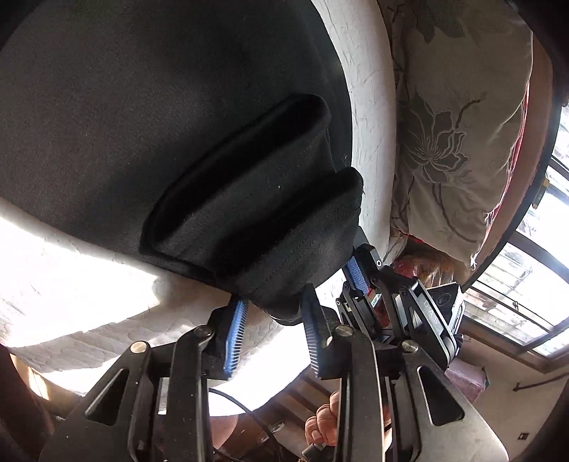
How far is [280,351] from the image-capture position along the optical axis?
0.982 ft

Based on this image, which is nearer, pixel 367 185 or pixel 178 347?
pixel 178 347

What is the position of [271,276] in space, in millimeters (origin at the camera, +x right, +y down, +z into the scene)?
(-1, 22, 109)

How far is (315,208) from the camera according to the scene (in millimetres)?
108

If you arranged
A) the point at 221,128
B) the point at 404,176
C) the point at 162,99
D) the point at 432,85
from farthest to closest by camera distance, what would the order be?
the point at 404,176 > the point at 432,85 > the point at 221,128 > the point at 162,99

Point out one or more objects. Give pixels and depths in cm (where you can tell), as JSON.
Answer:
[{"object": "window", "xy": [526, 284]}, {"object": "white quilted mattress", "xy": [370, 106], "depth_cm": 19.7}, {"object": "floral pillow", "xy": [455, 124]}]

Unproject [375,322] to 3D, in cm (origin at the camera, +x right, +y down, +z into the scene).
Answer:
(10.1, 9.0, 18.9)

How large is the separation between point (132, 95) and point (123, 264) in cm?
7.1

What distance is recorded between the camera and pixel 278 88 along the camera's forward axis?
8.4 centimetres

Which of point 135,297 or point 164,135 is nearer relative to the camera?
point 164,135

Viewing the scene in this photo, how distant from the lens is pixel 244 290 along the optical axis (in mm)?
106

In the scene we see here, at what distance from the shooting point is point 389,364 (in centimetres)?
6.4

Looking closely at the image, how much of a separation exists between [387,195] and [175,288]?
412mm

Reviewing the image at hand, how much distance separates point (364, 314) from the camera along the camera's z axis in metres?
0.19

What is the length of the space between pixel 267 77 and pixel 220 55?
0.078ft

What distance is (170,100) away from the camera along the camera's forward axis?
63 mm

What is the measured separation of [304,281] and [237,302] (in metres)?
0.04

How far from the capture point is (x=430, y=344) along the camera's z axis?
0.382 feet
